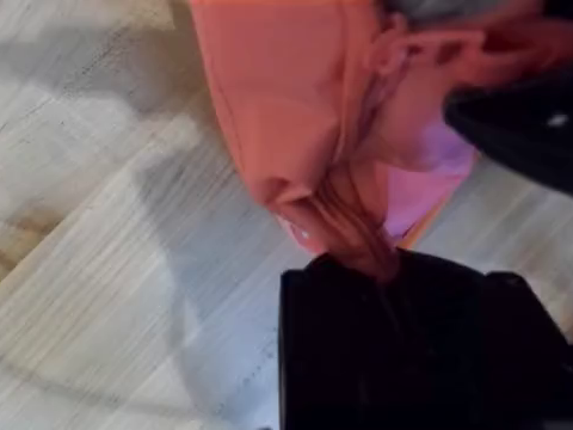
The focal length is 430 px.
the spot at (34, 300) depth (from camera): 21.4 centimeters.
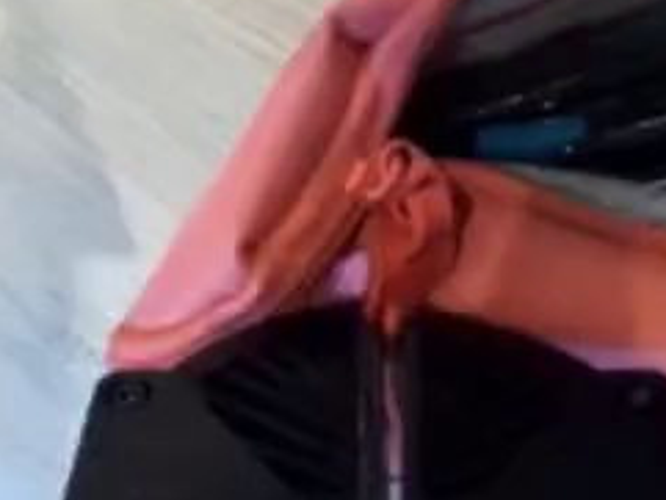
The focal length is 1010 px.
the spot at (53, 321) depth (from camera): 27.9 centimeters.
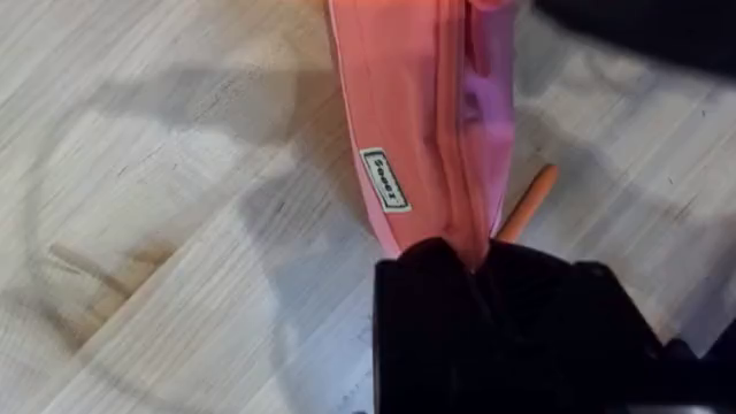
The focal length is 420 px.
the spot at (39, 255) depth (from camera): 21.3 centimeters.
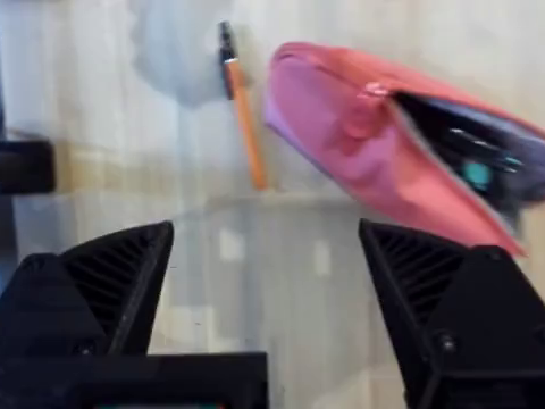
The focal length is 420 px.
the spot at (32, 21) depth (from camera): 35.6 centimeters.
